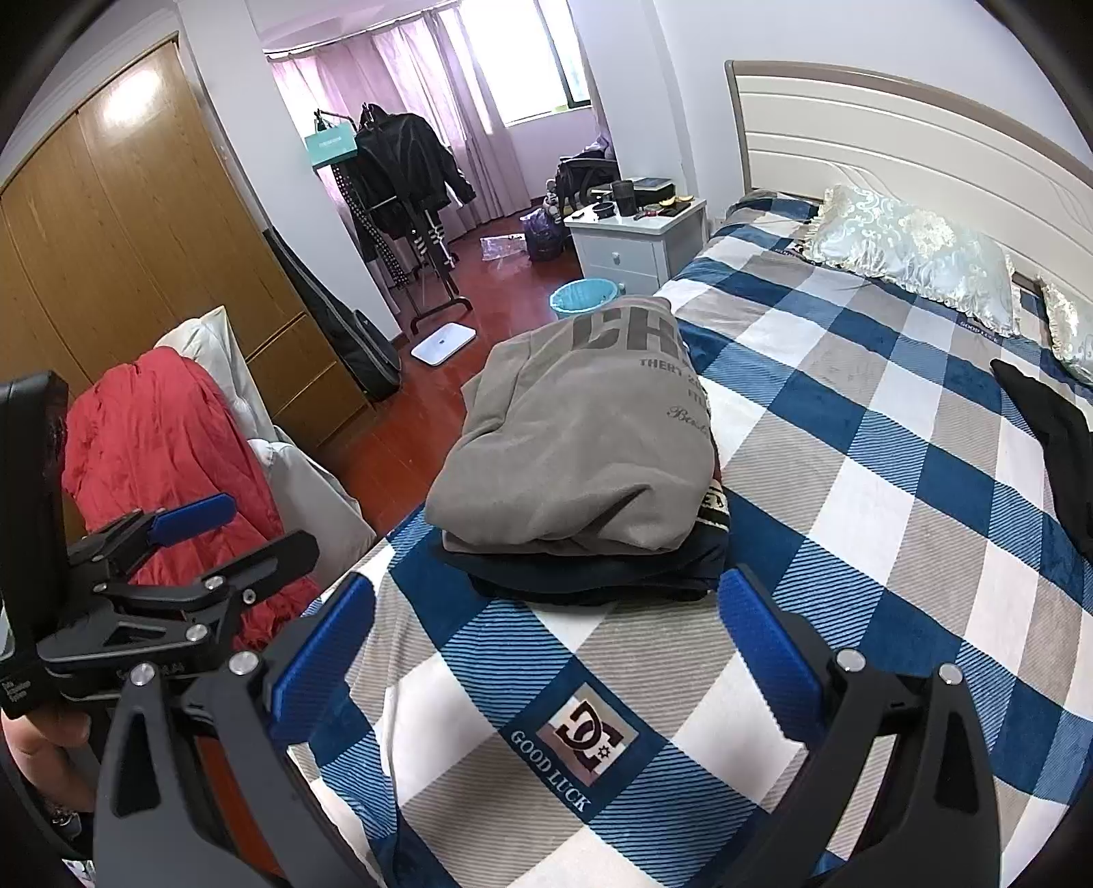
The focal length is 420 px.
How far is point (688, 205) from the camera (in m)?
1.399
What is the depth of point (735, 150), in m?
1.162
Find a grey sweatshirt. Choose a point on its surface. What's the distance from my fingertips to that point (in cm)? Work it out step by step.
Where the fingertips would meet: at (553, 567), depth ≈ 12.9 cm
Grey sweatshirt: at (582, 451), depth ≈ 35.7 cm
Ahead = object depth − fingertip depth = 35.7 − 12.9 = 22.8 cm
Right of the fingertips ≈ 2.7 cm
Down from the fingertips ≈ -3.8 cm
Total distance = √(ahead² + right² + down²) = √(22.8² + 2.7² + (-3.8)²) = 23.3 cm
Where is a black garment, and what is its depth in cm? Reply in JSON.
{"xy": [408, 140], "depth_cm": 162.4}
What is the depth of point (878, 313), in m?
0.735
